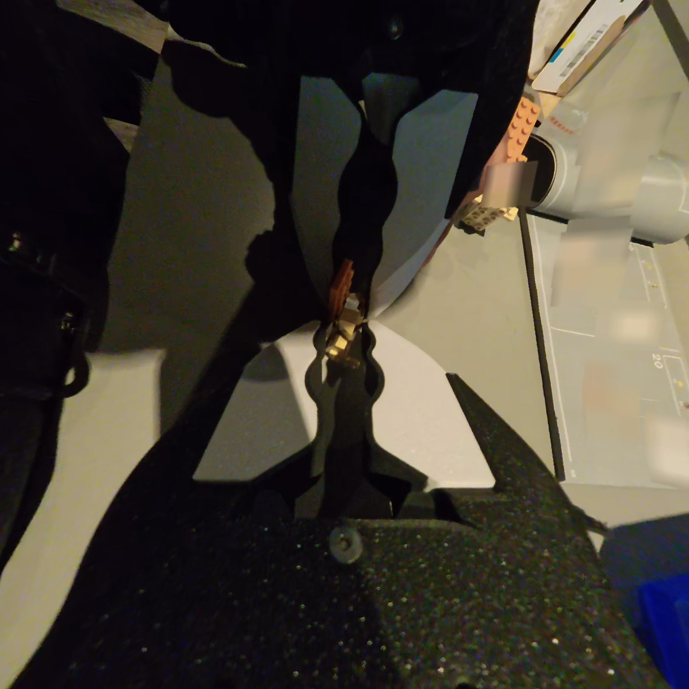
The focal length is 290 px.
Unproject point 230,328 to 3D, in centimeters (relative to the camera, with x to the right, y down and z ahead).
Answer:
(-5.8, -0.8, 14.6)

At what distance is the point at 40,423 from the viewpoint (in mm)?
111

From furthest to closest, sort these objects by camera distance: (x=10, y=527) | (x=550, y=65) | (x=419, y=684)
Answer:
1. (x=550, y=65)
2. (x=10, y=527)
3. (x=419, y=684)

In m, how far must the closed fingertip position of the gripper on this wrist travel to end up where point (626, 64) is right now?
0.498

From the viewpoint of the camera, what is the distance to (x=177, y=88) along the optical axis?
179 millimetres

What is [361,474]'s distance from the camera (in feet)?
0.460

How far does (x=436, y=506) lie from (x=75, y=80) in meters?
0.214

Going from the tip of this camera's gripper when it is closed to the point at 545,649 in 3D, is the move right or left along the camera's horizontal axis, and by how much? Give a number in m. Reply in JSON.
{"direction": "right", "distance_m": 0.027}

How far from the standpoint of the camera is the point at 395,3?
96 mm

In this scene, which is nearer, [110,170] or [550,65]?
[110,170]

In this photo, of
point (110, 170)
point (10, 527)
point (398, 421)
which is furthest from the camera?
point (110, 170)

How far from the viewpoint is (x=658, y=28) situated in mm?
392

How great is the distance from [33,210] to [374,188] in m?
0.165

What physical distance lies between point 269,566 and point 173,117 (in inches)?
9.10

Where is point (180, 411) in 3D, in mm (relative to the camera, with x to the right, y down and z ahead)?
(-74, 30, 130)

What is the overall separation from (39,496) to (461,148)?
0.679 feet

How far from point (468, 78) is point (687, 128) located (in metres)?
0.441

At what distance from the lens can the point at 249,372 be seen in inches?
3.69

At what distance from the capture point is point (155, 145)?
0.541ft

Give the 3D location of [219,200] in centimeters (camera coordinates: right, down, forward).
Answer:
(-7.1, -8.2, 16.4)

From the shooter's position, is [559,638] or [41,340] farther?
[41,340]

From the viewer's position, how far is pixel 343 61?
0.105m

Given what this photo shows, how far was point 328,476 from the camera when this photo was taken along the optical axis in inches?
5.38

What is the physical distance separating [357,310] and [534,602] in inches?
4.26

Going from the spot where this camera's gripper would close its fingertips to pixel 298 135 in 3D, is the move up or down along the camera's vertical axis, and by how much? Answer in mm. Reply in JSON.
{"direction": "up", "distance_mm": 74}

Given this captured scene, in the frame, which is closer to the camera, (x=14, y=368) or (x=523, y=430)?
(x=14, y=368)

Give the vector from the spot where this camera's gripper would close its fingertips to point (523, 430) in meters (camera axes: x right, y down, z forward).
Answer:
(0.105, 0.060, 0.025)
